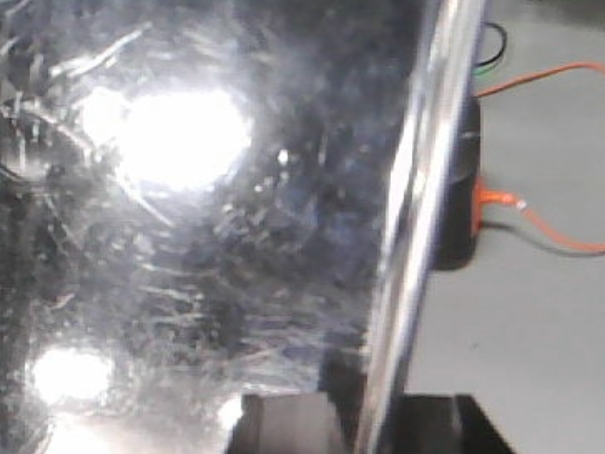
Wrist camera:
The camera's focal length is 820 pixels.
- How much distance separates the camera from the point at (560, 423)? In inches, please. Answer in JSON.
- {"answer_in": 48.7}
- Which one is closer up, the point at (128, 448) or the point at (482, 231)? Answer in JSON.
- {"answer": "point at (128, 448)"}
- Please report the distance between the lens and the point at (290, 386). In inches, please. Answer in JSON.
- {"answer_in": 7.0}
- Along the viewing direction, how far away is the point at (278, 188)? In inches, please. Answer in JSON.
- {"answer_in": 7.0}
